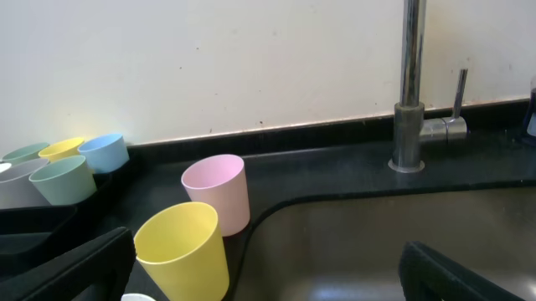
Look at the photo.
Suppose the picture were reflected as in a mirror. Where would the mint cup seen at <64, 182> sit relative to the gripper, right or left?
right
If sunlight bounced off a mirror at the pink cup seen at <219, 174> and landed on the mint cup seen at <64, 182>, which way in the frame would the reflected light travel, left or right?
left
